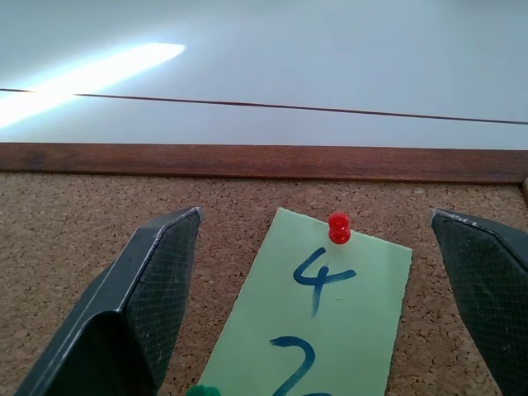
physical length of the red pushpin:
0.5 inches.
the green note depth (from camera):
4.3 inches.
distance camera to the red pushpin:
4.8 inches.
